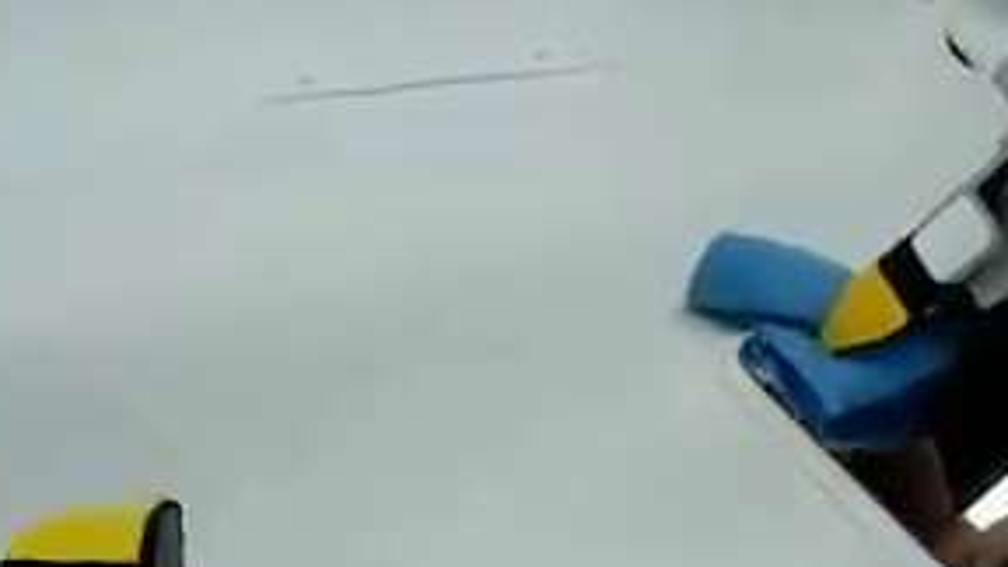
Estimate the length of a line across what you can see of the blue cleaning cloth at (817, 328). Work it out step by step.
Real size ~ 6.3 cm
Opposite edges: (779, 398), (848, 272)
Apparent size = sqrt((848 - 779)**2 + (398 - 272)**2) = 144 px
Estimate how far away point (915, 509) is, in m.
0.253
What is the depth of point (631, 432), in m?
0.283
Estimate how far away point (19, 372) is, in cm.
25.0
